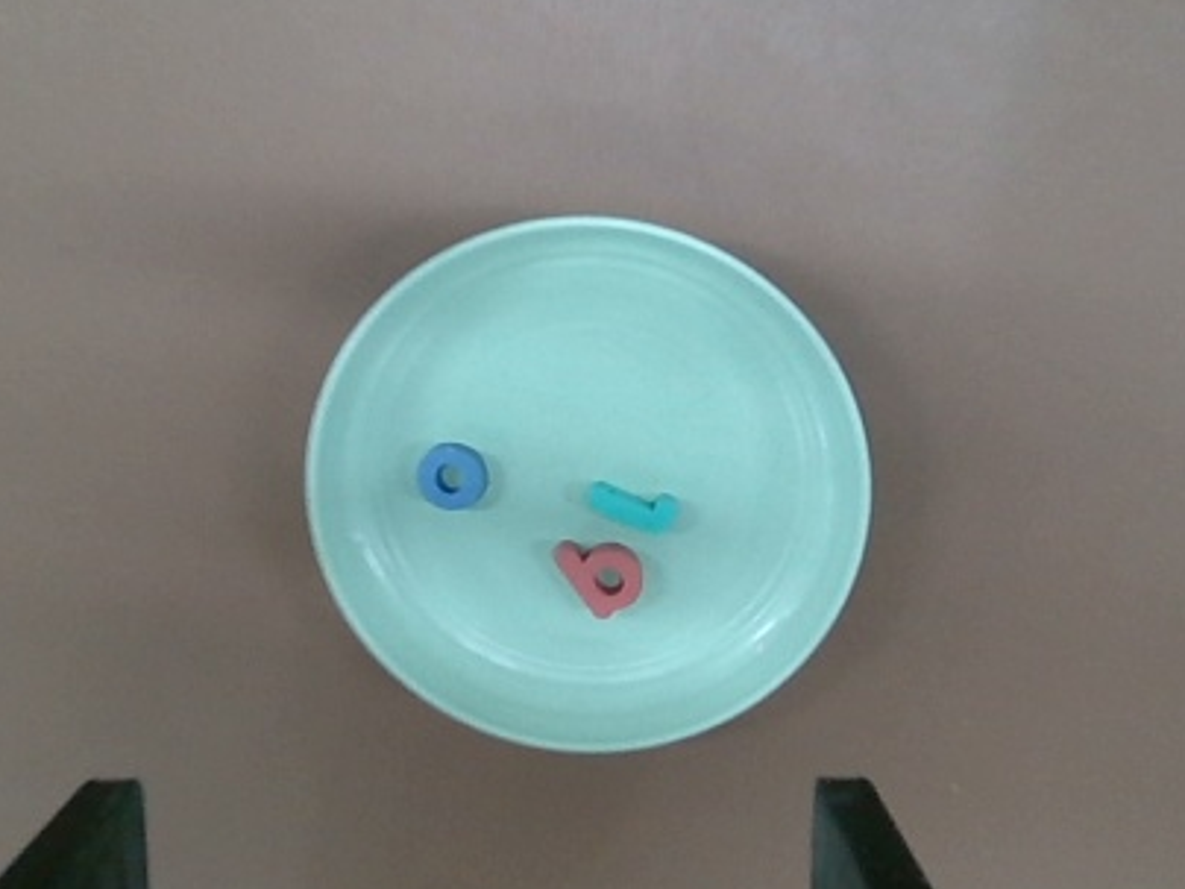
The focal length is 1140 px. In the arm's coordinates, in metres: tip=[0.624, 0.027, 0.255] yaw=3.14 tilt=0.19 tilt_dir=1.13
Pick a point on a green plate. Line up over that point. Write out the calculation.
Green plate: pixel (620, 353)
Going straight down, the gripper lands at: (581, 364)
Offset right in the picture ~ 0.014 m
Offset up in the picture ~ 0.004 m
Picture right, in the arm's axes = (cos(yaw), sin(yaw)) = (cos(3.14), sin(3.14)) = (-1.000, 0.002)
Picture up, in the arm's axes = (-sin(yaw), cos(yaw)) = (-0.002, -1.000)
Move = offset right * picture right + offset up * picture up = 0.014 * (-1.000, 0.002) + 0.004 * (-0.002, -1.000) = (-0.014, -0.004) m
New position = tip + move = (0.624, 0.027) + (-0.014, -0.004) = (0.610, 0.023) m
Distance to move = sqrt((-0.014)**2 + (-0.004)**2) = 0.015 m
Lined up before moving (within 0.02 m)? 0.015 < 0.02, so yes
